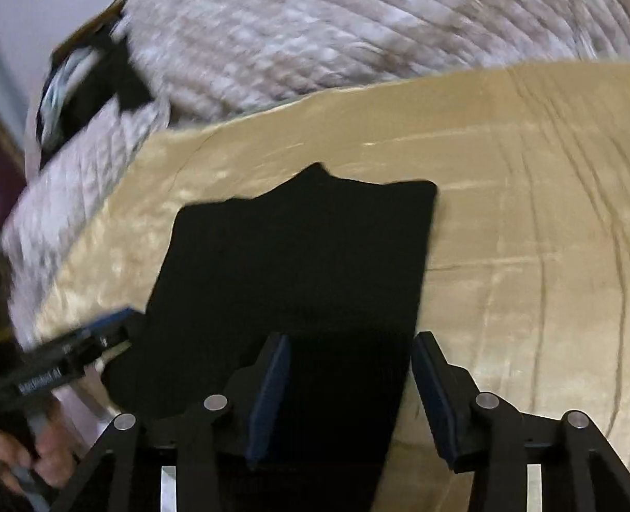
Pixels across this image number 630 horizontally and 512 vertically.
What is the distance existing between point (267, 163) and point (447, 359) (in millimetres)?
288

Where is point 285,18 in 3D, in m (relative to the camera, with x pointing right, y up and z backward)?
(-0.059, 0.382, -0.408)

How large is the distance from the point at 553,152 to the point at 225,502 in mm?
262

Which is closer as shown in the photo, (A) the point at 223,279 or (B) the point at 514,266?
(B) the point at 514,266

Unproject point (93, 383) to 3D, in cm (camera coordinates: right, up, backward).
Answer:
(-20.7, -11.4, -22.3)

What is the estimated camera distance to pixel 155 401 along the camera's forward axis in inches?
6.91

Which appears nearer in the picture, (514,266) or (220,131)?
(514,266)

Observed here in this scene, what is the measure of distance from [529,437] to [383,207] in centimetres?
15.8

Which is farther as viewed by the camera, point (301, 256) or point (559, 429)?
point (301, 256)

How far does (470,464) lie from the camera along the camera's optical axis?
0.189ft

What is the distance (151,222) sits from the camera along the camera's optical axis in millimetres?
395

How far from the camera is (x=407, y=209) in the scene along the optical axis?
0.611 feet

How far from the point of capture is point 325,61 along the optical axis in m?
0.43

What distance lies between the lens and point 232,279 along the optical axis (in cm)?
20.7

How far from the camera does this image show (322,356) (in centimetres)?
15.0

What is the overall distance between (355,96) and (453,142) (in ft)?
0.66

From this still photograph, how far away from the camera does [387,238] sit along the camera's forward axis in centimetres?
17.8
